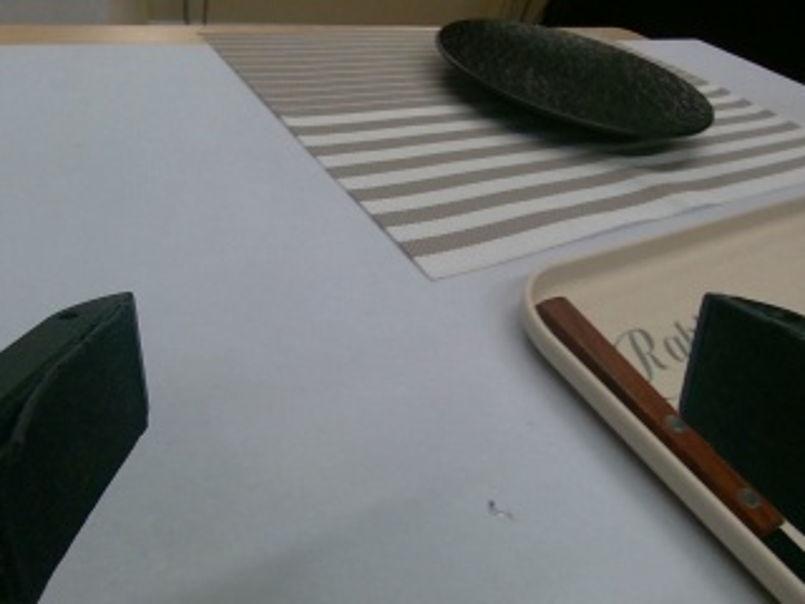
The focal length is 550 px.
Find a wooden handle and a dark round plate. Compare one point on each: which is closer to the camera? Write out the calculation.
Wooden handle: pixel (567, 323), depth ≈ 20.2 cm
Dark round plate: pixel (574, 79), depth ≈ 44.0 cm
Comparison: 20.2 < 44.0
Closer to the camera: wooden handle
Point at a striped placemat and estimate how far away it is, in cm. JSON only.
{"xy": [486, 182], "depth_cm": 30.2}
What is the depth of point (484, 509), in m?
0.16
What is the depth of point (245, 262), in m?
0.22
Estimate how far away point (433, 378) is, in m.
0.19
